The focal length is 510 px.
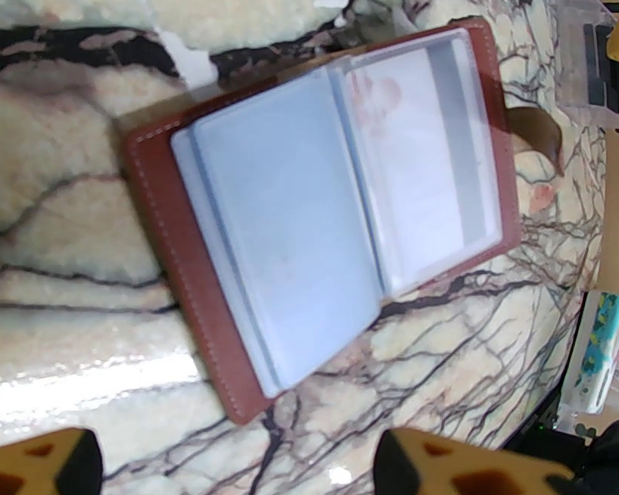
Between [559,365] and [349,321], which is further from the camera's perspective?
[559,365]

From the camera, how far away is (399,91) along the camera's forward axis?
177mm

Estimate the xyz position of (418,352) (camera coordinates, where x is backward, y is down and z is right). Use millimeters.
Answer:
(-251, 54, 56)

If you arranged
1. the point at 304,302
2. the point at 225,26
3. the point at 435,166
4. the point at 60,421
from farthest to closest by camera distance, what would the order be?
the point at 435,166 → the point at 304,302 → the point at 225,26 → the point at 60,421

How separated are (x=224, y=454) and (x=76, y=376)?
0.067 metres

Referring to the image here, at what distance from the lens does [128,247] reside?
0.132 m

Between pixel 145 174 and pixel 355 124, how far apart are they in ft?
0.259

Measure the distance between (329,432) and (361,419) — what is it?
0.022 m

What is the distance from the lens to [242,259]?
0.148m

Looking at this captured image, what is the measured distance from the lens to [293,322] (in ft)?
0.545

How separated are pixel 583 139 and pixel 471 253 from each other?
35.2 cm

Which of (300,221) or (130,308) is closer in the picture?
(130,308)

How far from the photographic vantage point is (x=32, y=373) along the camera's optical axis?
0.116 metres

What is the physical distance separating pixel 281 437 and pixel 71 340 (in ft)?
0.317

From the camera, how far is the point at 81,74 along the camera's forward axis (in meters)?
0.114

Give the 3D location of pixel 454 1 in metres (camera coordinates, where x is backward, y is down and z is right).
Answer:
(-0.241, -0.129, 0.083)

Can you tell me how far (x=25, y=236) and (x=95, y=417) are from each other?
0.057m

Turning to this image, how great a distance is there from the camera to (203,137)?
0.132 m

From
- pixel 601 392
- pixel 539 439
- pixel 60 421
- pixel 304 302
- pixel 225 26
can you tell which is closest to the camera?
pixel 60 421

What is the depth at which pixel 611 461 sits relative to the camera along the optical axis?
1.175ft

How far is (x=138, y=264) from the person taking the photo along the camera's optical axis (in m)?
0.135

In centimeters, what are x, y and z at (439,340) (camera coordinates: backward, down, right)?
(-26.6, 5.1, 7.1)
